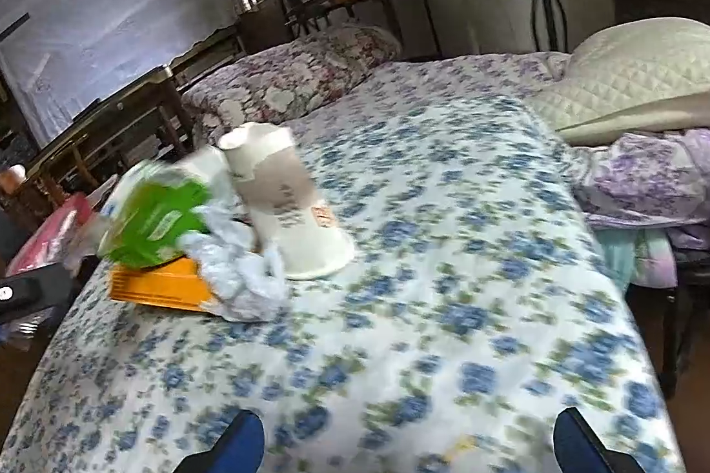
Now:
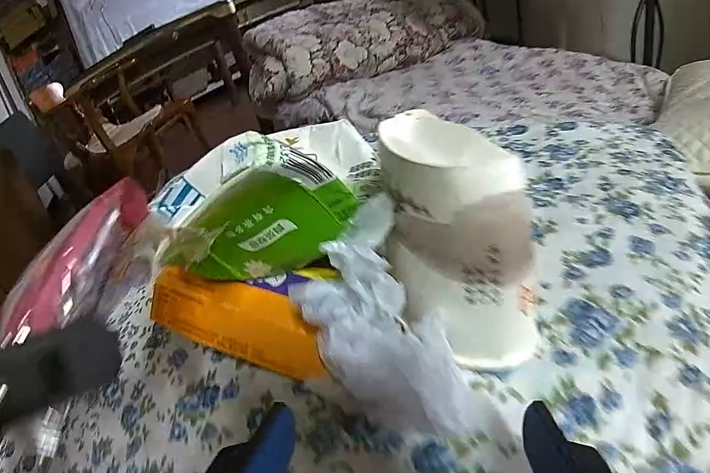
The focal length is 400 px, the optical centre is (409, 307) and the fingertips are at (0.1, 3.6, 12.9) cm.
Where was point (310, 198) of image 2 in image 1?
[181, 193]
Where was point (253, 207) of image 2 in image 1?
[148, 207]
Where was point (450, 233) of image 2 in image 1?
[257, 184]
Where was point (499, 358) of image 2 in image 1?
[324, 266]
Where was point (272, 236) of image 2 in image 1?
[166, 225]
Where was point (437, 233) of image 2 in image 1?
[252, 187]
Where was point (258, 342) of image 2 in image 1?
[176, 292]
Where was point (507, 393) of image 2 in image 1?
[330, 287]
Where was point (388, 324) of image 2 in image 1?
[244, 254]
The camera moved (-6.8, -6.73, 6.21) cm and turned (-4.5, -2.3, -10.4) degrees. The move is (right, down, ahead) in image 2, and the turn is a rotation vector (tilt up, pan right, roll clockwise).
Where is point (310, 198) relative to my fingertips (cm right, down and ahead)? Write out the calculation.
Same point in image 1: (181, 193)
Lens distortion: too large to triangulate
Depth by eye ≈ 12.8 cm
Right of the camera ≈ -3.4 cm
Down from the camera ≈ -3.7 cm
From the fingertips = (right, down, depth) - fingertips = (-3.4, -3.7, 12.8) - (0.1, 3.6, 12.9) = (-3.5, -7.3, -0.1) cm
Between the fingers? no
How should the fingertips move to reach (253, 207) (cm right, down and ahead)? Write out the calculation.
Same point in image 1: (148, 207)
Lens distortion: too large to triangulate
Depth by eye ≈ 12.5 cm
Right of the camera ≈ -5.3 cm
Down from the camera ≈ -3.4 cm
From the fingertips = (right, down, depth) - fingertips = (-5.3, -3.4, 12.5) - (0.1, 3.6, 12.9) = (-5.4, -7.0, -0.4) cm
Between the fingers? no
